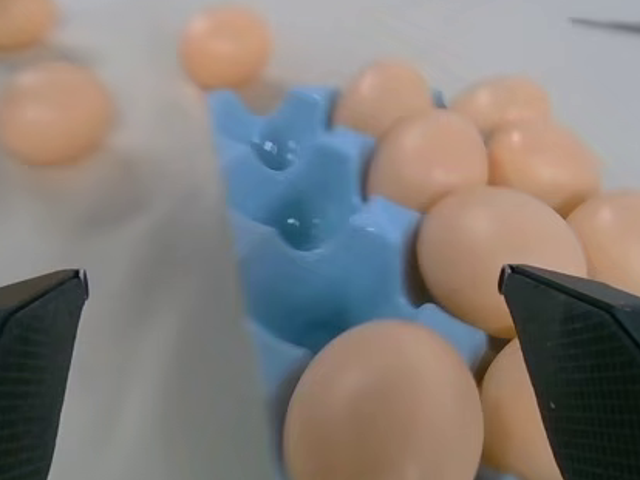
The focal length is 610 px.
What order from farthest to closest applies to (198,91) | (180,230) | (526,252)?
(198,91), (180,230), (526,252)

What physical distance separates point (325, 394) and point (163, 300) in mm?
93

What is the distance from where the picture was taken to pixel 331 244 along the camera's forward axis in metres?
0.196

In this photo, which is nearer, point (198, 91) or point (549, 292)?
point (549, 292)

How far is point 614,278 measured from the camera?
0.634ft

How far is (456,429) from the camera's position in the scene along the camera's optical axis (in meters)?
0.126

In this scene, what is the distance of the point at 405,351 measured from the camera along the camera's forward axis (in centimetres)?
13.2

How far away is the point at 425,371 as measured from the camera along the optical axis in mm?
130

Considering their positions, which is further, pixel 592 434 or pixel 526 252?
pixel 526 252

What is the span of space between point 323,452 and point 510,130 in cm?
15.0

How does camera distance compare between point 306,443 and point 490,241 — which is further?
point 490,241

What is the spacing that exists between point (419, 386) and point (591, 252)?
9.5 centimetres

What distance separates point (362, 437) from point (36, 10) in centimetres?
28.6

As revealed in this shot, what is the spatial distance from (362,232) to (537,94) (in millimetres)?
122

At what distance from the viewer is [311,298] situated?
0.630 ft

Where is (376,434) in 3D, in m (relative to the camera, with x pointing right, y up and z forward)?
(0.011, -0.038, 0.122)

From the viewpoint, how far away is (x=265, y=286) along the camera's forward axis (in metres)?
0.181

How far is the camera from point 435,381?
0.129 m

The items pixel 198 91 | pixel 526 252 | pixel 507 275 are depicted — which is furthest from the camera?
pixel 198 91

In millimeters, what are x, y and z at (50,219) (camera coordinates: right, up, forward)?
(-104, 8, 227)

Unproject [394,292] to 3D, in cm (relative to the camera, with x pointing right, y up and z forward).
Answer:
(2.2, -1.6, 18.6)

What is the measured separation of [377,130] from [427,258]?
0.076 m

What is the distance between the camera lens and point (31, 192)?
0.779 ft
